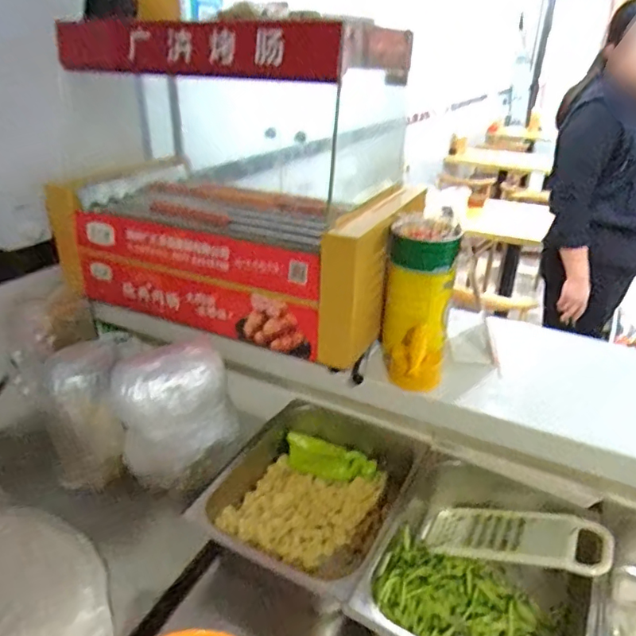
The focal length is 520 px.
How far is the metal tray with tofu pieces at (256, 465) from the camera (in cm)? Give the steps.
Edge pixels: (346, 414), (263, 568)
Actual size ≈ 27.5 cm
Apparent size = sqrt((346 - 263)^2 + (568 - 414)^2) = 175 px
Depth = focal length * actual size / apparent size = 520 * 27.5 / 175 = 81.7 cm
